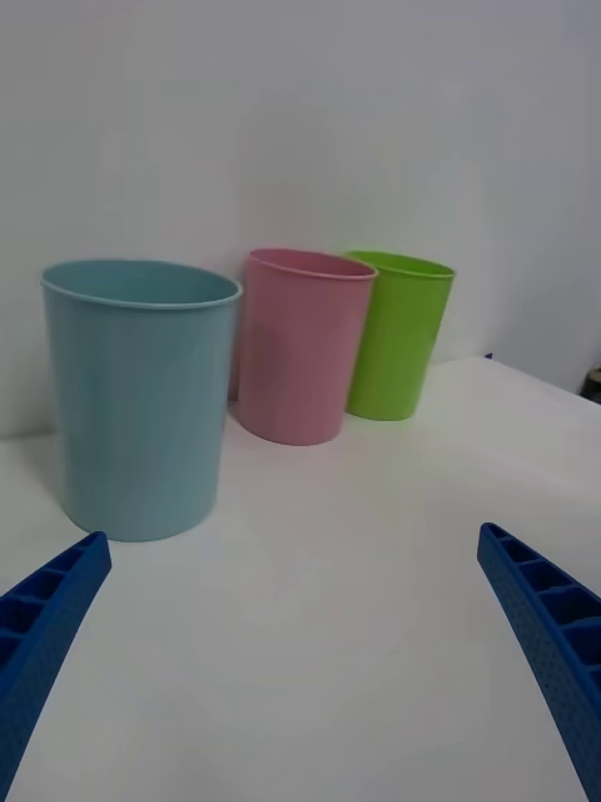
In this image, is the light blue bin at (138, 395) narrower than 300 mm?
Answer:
Yes.
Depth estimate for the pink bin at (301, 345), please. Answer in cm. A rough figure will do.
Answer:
57 cm.
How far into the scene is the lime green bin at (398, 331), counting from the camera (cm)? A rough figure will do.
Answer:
66 cm.
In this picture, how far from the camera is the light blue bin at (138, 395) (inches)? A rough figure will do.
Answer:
15 in.
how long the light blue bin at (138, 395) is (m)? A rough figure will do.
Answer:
0.26 m.
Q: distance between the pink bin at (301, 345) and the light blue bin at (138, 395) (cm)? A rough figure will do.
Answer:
24 cm.
